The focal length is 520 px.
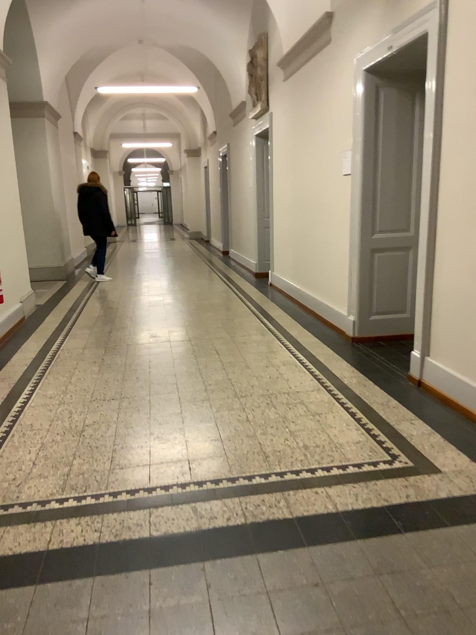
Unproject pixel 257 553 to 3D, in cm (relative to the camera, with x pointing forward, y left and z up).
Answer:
(200, -8, -92)

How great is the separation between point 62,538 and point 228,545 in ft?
2.23

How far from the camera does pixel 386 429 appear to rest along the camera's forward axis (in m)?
3.03

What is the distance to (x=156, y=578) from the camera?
188cm

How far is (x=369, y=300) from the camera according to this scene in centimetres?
478

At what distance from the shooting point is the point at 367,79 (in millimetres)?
4379

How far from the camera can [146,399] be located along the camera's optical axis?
358 centimetres

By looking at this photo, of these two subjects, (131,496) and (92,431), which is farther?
(92,431)

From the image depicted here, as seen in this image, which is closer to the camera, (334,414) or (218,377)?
(334,414)

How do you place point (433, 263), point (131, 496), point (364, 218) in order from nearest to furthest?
1. point (131, 496)
2. point (433, 263)
3. point (364, 218)

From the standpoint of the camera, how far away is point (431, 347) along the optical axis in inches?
143

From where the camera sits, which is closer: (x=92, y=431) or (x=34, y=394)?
(x=92, y=431)

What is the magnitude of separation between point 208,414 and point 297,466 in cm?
84

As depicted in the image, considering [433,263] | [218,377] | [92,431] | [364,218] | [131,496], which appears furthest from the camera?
[364,218]

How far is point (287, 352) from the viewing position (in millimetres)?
4578

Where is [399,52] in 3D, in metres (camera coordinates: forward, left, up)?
(3.85, -1.19, 1.90)

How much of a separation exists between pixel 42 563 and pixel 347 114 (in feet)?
13.4

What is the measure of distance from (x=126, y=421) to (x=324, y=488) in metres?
1.36

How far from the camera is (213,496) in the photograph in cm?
239

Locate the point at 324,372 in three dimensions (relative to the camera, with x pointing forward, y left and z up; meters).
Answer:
(4.05, -0.68, -0.48)

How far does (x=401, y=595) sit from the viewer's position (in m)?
1.77

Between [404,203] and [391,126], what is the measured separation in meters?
0.66

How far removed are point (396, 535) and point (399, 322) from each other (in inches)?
119
